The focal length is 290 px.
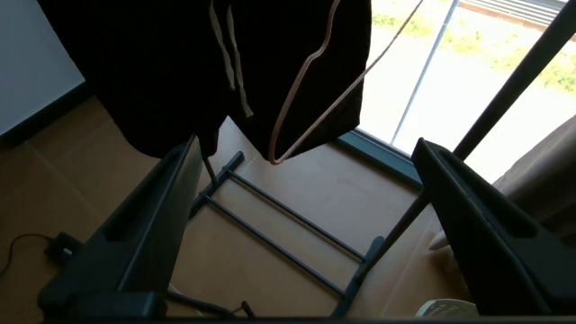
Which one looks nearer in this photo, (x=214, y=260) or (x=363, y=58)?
(x=363, y=58)

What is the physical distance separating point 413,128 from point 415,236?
44.8 centimetres

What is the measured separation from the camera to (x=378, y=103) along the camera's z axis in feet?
4.201

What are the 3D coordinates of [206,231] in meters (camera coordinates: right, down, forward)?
(-0.340, 0.304, 1.257)

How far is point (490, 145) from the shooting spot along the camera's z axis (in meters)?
1.013

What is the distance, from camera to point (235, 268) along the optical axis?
1.171 metres

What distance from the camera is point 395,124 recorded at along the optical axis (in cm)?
128.0

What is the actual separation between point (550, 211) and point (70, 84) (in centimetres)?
204.7

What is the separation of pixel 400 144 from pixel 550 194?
68.4 cm

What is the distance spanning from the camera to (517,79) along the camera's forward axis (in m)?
0.306

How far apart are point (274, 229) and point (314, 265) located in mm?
226

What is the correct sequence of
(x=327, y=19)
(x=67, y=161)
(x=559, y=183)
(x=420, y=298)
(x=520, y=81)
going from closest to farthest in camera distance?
(x=520, y=81) < (x=327, y=19) < (x=559, y=183) < (x=420, y=298) < (x=67, y=161)

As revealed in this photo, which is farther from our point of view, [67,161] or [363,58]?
[67,161]

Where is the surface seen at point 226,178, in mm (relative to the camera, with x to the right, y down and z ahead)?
(-280, 83, 1383)

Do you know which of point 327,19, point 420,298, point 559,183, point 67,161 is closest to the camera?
point 327,19

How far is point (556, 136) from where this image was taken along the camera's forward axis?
60.6cm

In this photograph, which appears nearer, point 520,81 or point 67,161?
point 520,81

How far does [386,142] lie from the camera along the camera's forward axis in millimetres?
1362

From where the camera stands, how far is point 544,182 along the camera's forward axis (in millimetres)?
655

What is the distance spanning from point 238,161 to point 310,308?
2.333ft

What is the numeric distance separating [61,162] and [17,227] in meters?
0.342

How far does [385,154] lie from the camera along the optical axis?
134.0 cm

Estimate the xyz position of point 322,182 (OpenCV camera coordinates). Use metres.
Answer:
(0.172, 0.097, 1.354)
